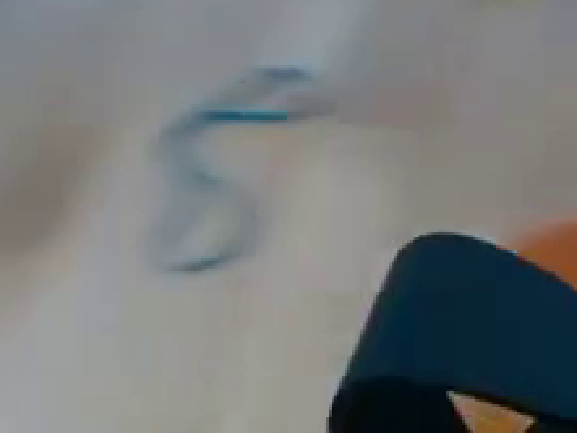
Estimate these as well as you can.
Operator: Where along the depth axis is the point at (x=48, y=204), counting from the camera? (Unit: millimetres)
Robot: 420
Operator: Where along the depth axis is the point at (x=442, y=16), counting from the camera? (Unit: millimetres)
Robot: 441
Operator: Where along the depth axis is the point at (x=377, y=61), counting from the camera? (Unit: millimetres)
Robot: 432
